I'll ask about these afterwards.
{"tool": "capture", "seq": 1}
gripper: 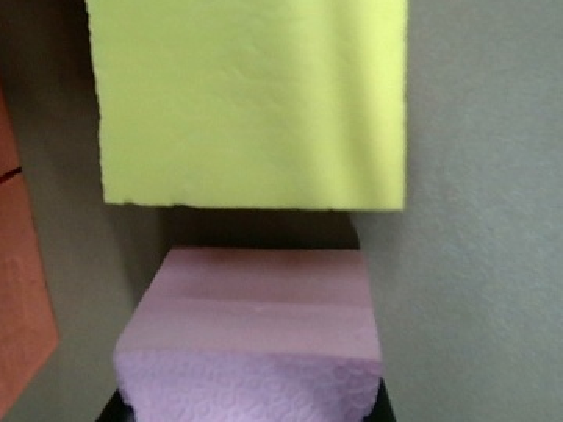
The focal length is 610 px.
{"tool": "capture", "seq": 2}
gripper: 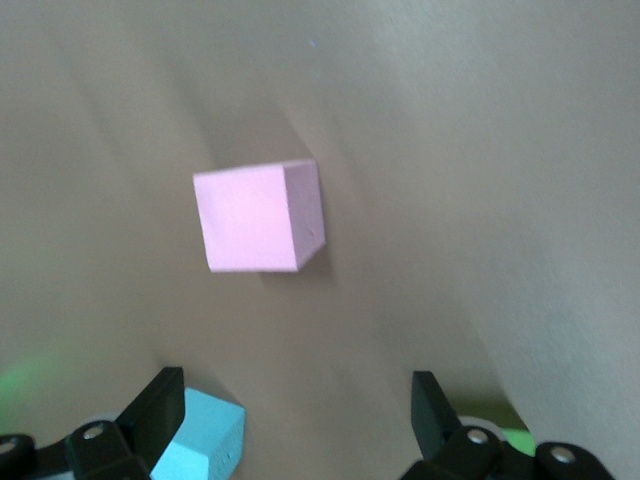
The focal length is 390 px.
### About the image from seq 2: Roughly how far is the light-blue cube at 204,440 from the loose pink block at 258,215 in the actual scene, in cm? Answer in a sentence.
The distance of the light-blue cube at 204,440 from the loose pink block at 258,215 is about 20.1 cm.

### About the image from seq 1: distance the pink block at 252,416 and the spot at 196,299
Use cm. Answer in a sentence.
distance from the pink block at 252,416 to the spot at 196,299 is roughly 3.5 cm

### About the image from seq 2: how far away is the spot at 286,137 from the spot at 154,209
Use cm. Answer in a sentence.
The spot at 154,209 and the spot at 286,137 are 13.2 cm apart.

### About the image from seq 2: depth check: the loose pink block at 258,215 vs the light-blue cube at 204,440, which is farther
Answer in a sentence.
Of the loose pink block at 258,215 and the light-blue cube at 204,440, the camera is farther from the light-blue cube.

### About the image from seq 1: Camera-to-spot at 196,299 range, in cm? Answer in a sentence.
Relative to the camera, the spot at 196,299 sits at a depth of 15.8 cm.

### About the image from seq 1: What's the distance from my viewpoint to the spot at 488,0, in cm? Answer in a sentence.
The distance between the camera and the spot at 488,0 comes out to 16.0 cm.

